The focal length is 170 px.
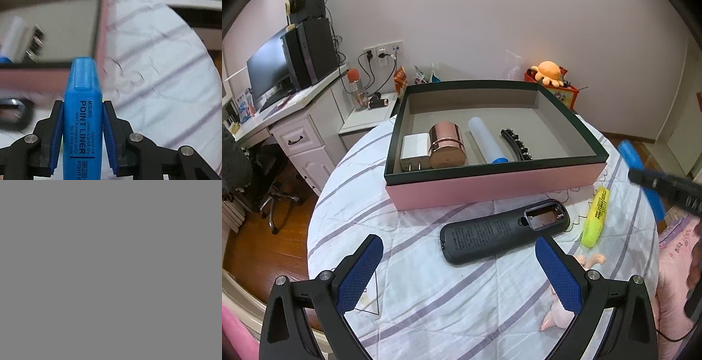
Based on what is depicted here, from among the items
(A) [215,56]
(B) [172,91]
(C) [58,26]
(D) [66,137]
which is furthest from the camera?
(A) [215,56]

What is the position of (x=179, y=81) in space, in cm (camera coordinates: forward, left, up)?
(20.3, -8.5, 0.8)

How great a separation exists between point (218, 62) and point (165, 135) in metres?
1.15

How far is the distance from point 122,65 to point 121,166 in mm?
164

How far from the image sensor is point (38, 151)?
7.6 centimetres

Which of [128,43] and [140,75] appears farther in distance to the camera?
[128,43]

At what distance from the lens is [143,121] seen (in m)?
0.18

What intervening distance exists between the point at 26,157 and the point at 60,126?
3.6 centimetres

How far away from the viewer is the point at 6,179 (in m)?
0.05

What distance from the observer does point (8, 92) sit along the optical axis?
214 millimetres

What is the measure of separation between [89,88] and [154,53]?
14.3 cm

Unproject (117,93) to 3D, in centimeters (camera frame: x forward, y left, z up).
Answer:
(20.4, -0.8, -0.4)

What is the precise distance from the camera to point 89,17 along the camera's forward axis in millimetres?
278

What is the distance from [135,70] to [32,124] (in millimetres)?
143

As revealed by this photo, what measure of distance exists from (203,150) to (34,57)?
0.838 ft

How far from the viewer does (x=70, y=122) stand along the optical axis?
0.357 feet

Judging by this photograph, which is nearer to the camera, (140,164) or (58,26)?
(140,164)

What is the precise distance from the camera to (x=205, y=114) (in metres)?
0.18

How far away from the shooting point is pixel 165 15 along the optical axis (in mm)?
266

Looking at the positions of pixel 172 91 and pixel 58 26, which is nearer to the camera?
pixel 172 91

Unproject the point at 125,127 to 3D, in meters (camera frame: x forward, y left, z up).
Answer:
(0.098, -0.008, -0.021)

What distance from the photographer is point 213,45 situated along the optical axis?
3.216 feet

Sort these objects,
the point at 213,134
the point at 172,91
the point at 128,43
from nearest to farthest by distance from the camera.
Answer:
the point at 213,134, the point at 172,91, the point at 128,43
